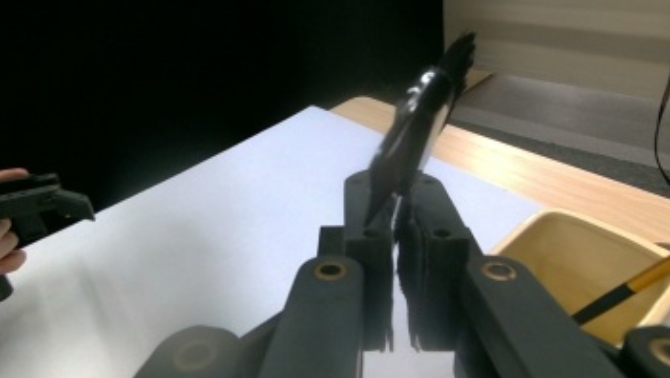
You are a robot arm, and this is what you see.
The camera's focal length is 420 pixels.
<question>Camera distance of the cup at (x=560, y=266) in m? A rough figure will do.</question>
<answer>0.3m</answer>
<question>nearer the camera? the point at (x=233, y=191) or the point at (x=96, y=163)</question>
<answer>the point at (x=233, y=191)</answer>
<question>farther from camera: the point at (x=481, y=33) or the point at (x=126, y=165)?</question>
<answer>the point at (x=481, y=33)</answer>
